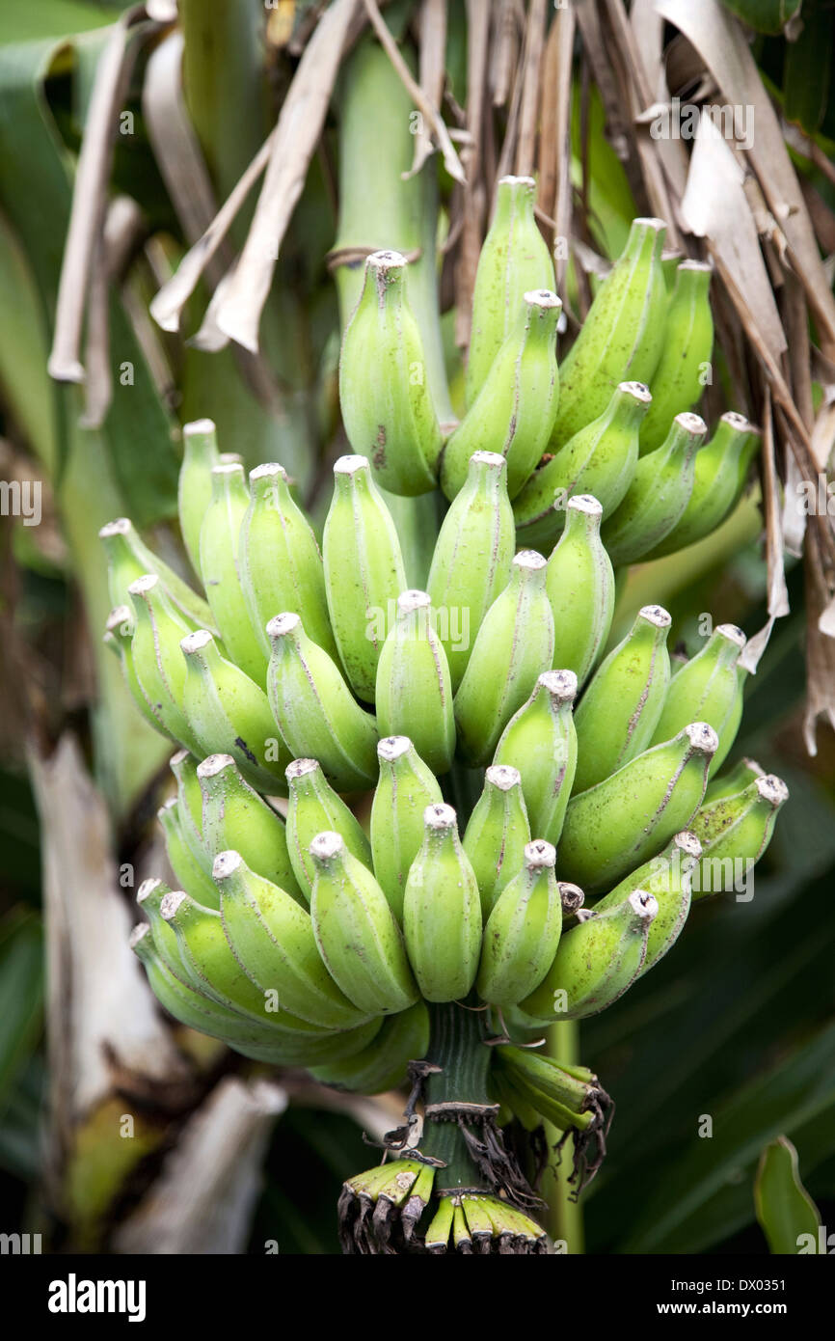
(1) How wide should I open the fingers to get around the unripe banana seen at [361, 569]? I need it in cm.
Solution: 3.8
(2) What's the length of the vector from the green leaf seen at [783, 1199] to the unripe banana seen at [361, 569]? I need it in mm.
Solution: 471
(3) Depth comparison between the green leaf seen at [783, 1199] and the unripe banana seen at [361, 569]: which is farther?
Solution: green leaf
